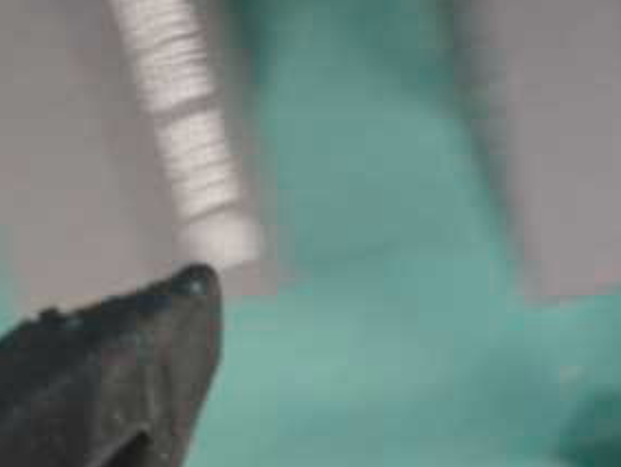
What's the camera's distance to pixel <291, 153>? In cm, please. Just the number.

36.5

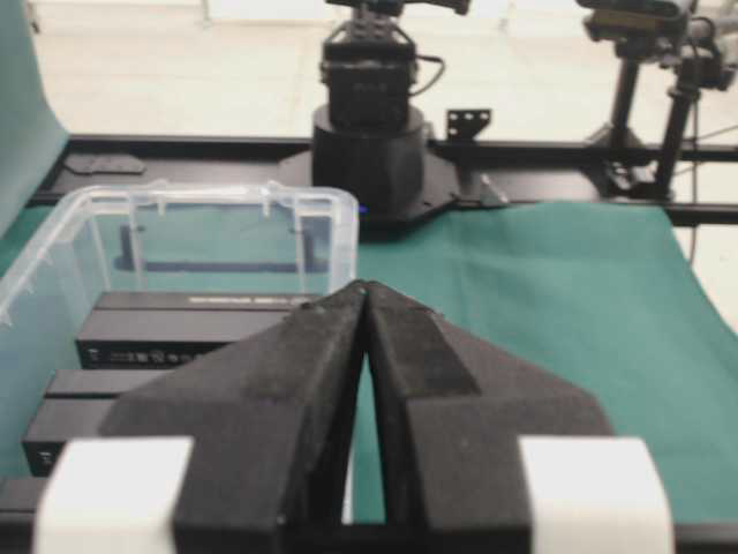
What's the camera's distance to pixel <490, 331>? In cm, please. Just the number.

63.7

